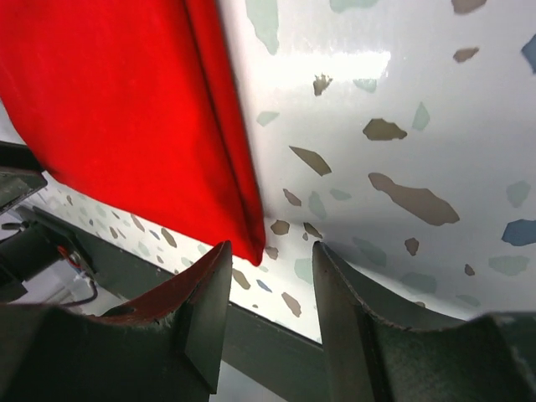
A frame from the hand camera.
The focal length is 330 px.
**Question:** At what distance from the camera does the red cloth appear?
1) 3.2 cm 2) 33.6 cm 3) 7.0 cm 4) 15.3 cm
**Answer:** 4)

